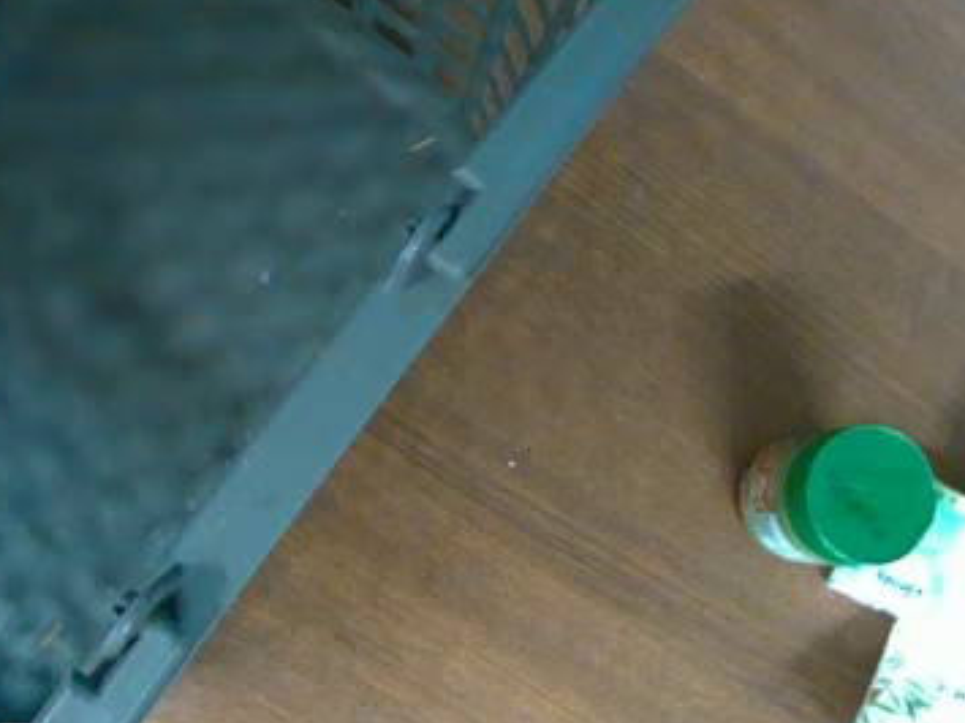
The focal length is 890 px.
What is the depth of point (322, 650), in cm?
44.5
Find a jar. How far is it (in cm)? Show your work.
Location: (841, 493)
Opposite edges: (740, 494), (936, 494)
Apparent span = 936 - 740 = 196 px
Physical span ≈ 9.5 cm
Distance = focal length × physical span / apparent span = 890 × 9.5 / 196 = 43.1 cm
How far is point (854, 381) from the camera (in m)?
0.500
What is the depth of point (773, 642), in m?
0.484
